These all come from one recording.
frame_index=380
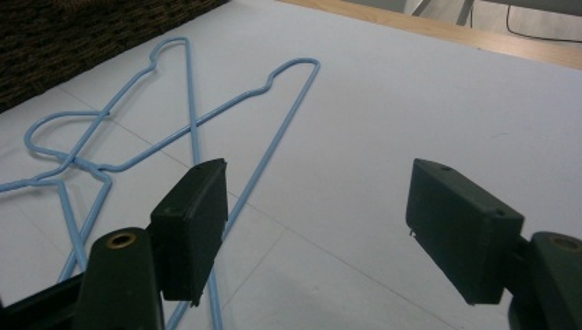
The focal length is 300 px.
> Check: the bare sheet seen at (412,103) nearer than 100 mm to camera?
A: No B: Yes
A
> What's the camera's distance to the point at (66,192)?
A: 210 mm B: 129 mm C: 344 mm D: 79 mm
A
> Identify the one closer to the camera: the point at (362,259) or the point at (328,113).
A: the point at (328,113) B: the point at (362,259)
B
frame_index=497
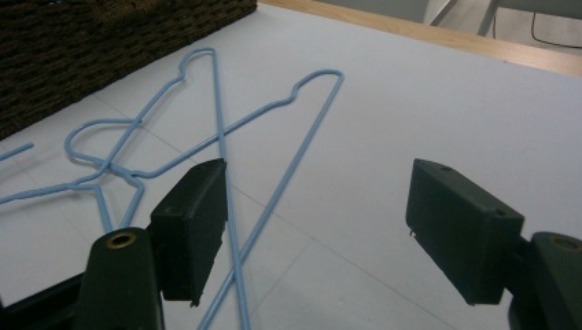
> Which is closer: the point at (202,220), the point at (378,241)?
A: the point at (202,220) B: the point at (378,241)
A
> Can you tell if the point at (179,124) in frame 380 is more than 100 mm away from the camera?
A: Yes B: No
A
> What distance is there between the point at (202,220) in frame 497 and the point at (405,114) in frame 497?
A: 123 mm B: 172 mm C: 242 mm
C
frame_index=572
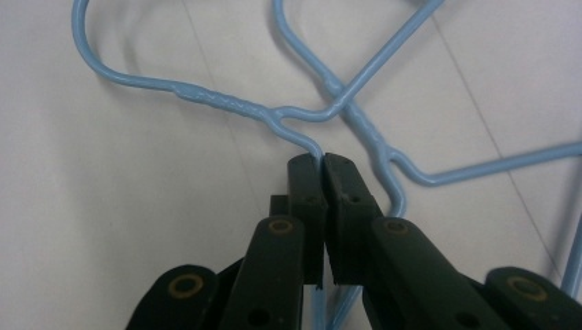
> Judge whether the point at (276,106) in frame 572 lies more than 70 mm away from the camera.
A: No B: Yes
B
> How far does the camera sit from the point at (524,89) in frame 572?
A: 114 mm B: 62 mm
A
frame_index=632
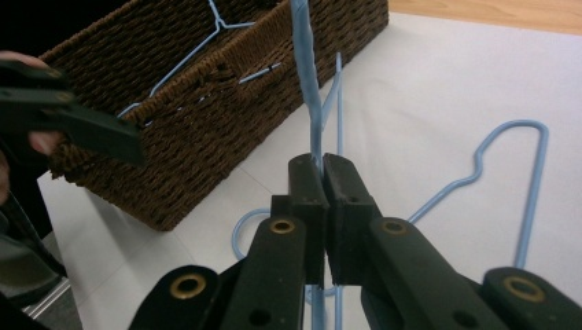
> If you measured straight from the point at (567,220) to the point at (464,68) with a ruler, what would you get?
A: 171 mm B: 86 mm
A
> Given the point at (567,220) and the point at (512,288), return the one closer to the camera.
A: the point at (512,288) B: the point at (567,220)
A
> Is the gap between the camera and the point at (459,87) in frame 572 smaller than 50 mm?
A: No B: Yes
A
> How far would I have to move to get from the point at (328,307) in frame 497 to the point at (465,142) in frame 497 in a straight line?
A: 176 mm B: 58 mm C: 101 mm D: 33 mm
A
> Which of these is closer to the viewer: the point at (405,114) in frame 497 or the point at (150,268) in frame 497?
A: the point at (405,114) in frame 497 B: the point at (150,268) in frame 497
B
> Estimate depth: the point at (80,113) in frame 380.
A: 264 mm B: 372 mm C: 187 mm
A
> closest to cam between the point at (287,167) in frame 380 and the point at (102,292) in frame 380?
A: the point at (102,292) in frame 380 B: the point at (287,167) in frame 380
A
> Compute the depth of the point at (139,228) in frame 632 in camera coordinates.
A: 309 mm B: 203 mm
A
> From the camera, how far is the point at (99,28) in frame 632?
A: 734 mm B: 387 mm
B
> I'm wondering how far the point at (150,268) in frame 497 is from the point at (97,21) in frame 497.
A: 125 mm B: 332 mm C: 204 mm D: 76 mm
B
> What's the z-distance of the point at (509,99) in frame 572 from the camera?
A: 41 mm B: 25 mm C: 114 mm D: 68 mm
C
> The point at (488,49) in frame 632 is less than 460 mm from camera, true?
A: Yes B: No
A
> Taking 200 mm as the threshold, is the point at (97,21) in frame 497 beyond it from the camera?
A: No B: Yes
B
